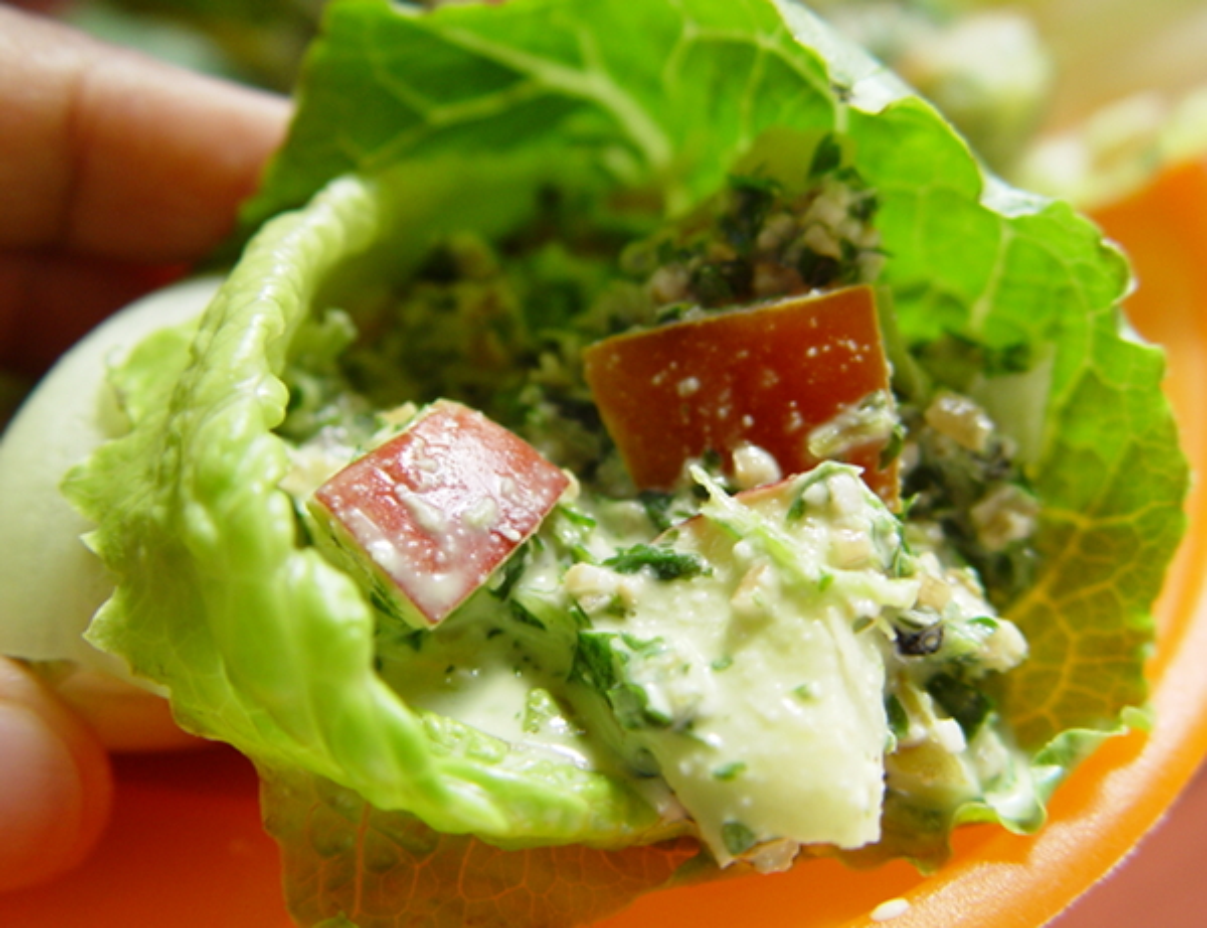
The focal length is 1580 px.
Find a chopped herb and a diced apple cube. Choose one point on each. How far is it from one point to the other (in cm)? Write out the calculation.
Chopped herb: pixel (656, 562), depth ~ 10.0 cm
Diced apple cube: pixel (749, 387), depth ~ 10.8 cm
Difference in the image plane ~ 1.3 cm
Depth difference = 10.8 - 10.0 = 0.8 cm
Straight-line distance = sqrt(difference in the image plane**2 + depth difference**2) = sqrt(1.3**2 + 0.8**2) = 1.5 cm
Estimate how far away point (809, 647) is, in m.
0.094
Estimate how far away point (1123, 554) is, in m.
0.116
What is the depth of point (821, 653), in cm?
9.4
